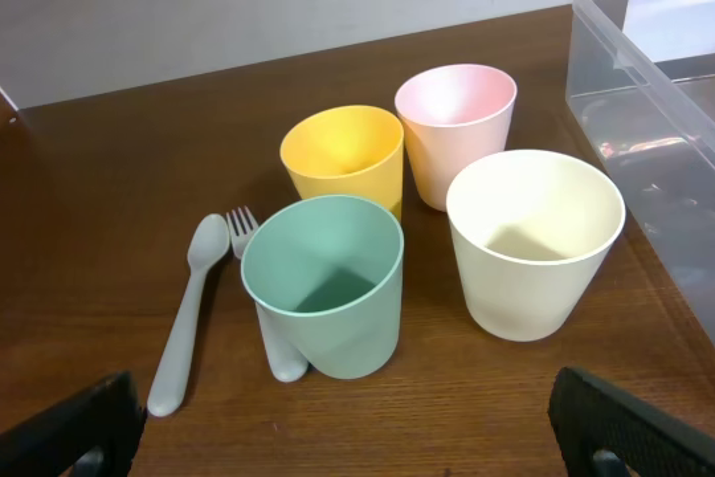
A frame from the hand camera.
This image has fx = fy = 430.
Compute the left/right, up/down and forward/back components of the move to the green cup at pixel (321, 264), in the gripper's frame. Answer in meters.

Measured from the fingertips in the gripper's frame, the green cup at pixel (321, 264) lies 0.017 m left, 0.053 m down and 0.151 m forward.

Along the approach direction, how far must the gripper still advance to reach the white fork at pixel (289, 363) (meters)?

Still 0.124 m.

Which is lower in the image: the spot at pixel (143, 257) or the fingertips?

In the image, the fingertips appear lower than the spot at pixel (143, 257).

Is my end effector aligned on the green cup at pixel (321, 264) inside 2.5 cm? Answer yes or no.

No.

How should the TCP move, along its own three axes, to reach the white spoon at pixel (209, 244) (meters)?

Move 0.109 m left, 0.077 m down and 0.224 m forward.

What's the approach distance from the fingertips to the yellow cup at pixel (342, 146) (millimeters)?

The yellow cup at pixel (342, 146): 228 mm.

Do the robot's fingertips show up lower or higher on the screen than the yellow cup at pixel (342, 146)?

In the photo, the robot's fingertips appear lower than the yellow cup at pixel (342, 146).

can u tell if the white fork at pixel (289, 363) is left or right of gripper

Should be left.

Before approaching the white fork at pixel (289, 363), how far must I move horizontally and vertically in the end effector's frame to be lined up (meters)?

Aligning the claw with the white fork at pixel (289, 363) in the gripper's frame takes 0.036 m left and 0.104 m down.

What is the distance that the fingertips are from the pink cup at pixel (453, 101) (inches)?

10.5 in from the fingertips.

